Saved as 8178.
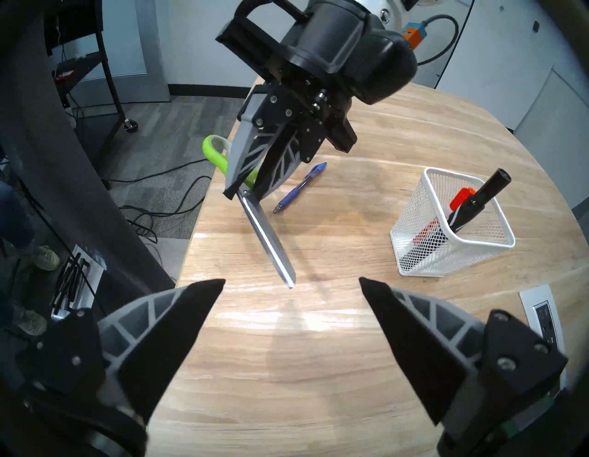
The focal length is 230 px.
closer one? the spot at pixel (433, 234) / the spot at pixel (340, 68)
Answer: Looks like the spot at pixel (340, 68).
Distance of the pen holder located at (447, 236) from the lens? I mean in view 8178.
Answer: Looks like 18.6 centimetres.
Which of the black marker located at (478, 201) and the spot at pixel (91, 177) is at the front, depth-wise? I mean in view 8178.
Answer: The black marker located at (478, 201) is the nearer one.
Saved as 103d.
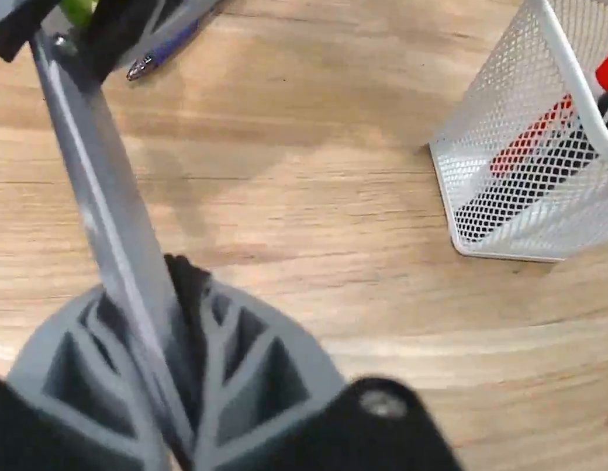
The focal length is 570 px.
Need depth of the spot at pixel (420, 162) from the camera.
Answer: It's roughly 31.8 centimetres from the lens.
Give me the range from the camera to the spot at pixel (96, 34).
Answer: The depth is 12.6 centimetres.
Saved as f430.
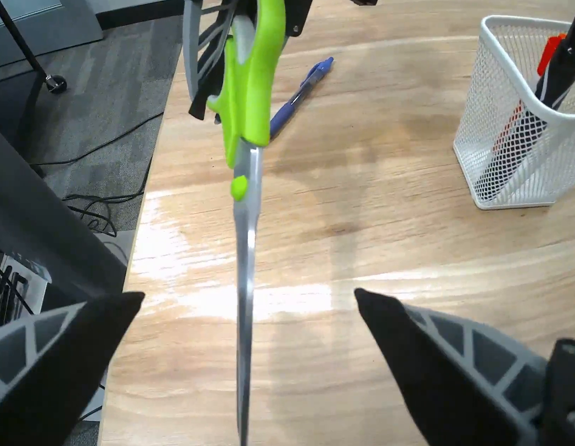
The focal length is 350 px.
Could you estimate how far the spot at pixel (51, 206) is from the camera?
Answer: The camera is 45.6 centimetres from the spot at pixel (51, 206).
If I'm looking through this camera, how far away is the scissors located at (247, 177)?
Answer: Approximately 13.0 centimetres.
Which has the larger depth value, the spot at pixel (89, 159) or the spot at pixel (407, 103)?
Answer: The spot at pixel (89, 159) is further away.
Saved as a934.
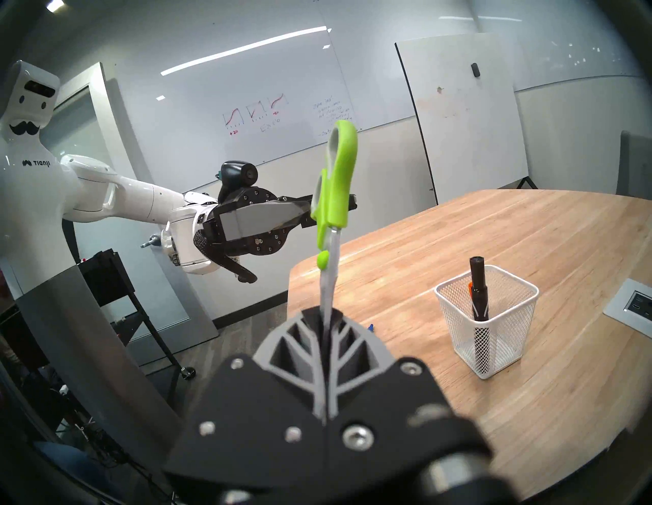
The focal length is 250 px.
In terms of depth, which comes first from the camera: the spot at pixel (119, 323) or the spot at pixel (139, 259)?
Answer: The spot at pixel (119, 323) is in front.
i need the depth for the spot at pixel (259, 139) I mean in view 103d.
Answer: 28.4 centimetres, roughly.
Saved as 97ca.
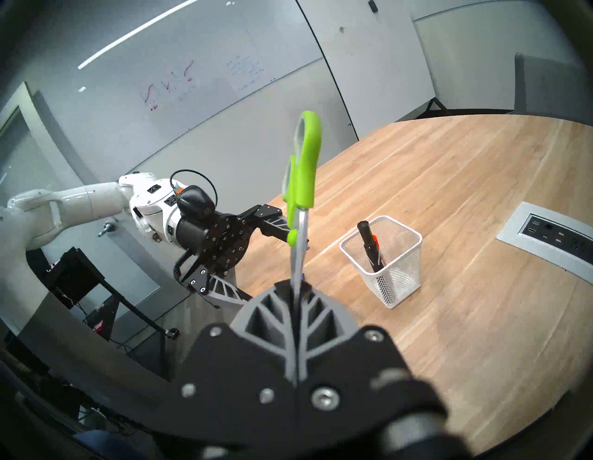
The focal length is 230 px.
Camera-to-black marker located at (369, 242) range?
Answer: 29.5 centimetres from the camera.
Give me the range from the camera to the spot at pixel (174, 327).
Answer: Roughly 180.3 centimetres from the viewpoint.
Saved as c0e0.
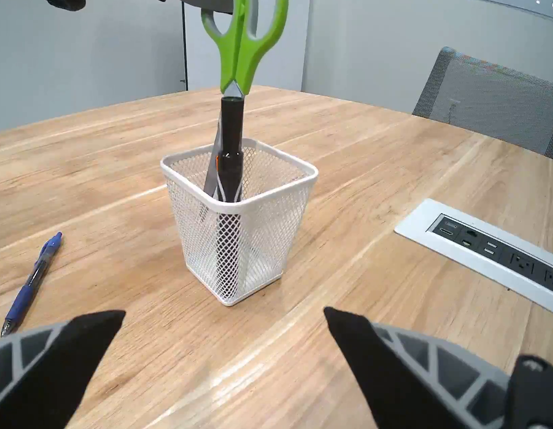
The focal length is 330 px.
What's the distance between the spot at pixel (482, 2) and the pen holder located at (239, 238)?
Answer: roughly 261.1 centimetres
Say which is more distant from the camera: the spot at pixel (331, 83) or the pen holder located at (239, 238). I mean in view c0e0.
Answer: The spot at pixel (331, 83).
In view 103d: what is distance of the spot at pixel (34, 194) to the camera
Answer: 22.7 centimetres from the camera.
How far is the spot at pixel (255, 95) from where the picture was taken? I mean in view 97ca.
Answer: The depth is 189.9 centimetres.
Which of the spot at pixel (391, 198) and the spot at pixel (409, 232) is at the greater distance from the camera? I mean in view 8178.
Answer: My answer is the spot at pixel (391, 198).
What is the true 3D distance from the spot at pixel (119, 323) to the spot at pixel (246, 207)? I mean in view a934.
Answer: approx 168.9 centimetres
